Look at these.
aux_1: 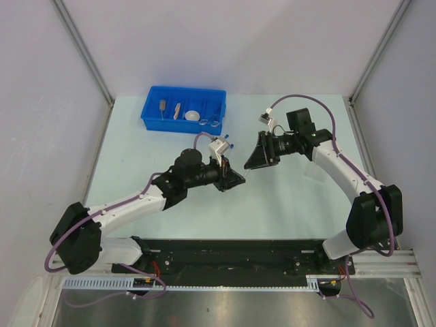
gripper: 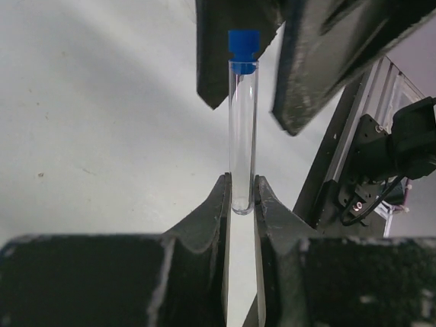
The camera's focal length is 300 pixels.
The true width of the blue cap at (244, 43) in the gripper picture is 1.2 centimeters.
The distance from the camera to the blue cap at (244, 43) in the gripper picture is 12.1 centimeters.
